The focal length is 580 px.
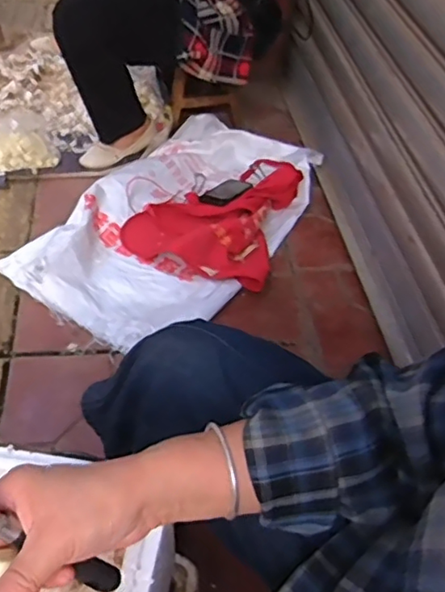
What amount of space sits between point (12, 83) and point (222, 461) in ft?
5.30

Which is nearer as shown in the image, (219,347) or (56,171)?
(219,347)

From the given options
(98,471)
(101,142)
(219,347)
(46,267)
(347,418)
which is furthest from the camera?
(101,142)

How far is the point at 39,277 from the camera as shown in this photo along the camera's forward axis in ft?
3.87

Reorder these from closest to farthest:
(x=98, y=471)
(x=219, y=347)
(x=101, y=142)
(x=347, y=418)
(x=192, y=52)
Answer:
(x=98, y=471), (x=347, y=418), (x=219, y=347), (x=192, y=52), (x=101, y=142)

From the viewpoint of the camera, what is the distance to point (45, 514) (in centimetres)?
32.9

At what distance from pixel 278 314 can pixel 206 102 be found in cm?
76.8

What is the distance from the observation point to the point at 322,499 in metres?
0.37

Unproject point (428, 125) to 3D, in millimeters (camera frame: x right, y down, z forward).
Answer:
(366, -304, 1060)

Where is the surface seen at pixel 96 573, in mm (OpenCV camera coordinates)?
(-83, 184, 373)

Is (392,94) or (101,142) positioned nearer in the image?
(392,94)

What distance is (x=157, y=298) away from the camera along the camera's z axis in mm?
1228

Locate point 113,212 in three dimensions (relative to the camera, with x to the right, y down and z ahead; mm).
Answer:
(-257, -196, 1353)

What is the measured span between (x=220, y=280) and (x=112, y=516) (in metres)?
0.95

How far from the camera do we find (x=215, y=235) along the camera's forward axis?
1291mm

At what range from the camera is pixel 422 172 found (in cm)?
107.3

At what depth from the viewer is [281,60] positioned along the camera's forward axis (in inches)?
75.87

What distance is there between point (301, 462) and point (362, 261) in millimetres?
1024

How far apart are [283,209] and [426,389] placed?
3.770 ft

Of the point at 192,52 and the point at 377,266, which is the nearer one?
the point at 377,266

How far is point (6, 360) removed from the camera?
109.7cm

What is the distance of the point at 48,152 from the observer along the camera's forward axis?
1553 mm

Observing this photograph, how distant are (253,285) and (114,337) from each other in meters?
0.33
